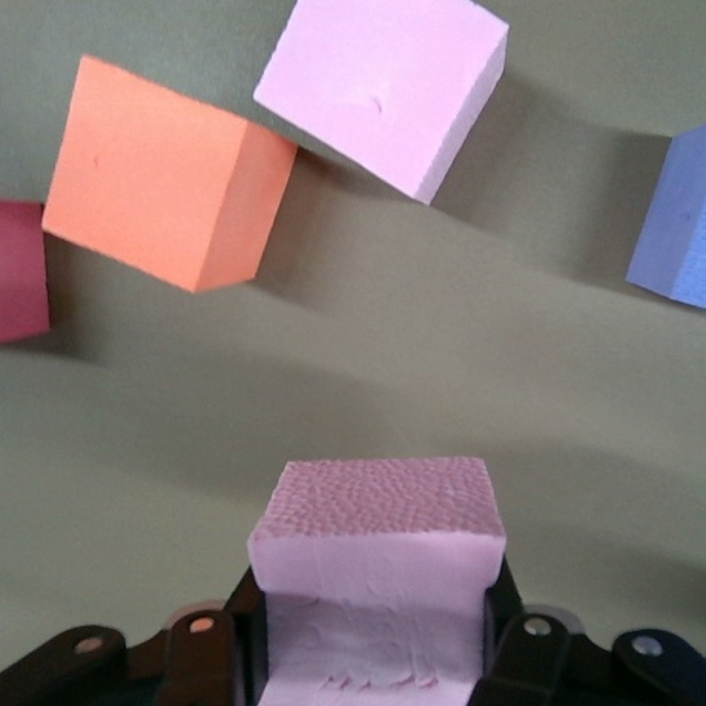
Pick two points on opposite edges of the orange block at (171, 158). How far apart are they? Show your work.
Physical size ≈ 6.1 cm
Opposite edges: (128, 265), (195, 100)
Size in pixels = √((195 - 128)² + (265 - 100)²) = 178 px
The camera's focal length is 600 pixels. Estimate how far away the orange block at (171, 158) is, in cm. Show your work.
Distance from the camera = focal length · physical size / size in pixels = 600 · 6.1 / 178 = 20.6 cm
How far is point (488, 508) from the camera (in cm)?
13.9
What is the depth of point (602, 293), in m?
0.256
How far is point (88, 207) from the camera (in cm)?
20.7
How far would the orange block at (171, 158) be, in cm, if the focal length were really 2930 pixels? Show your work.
Distance from the camera = focal length · physical size / size in pixels = 2930 · 6.1 / 178 = 100.4 cm
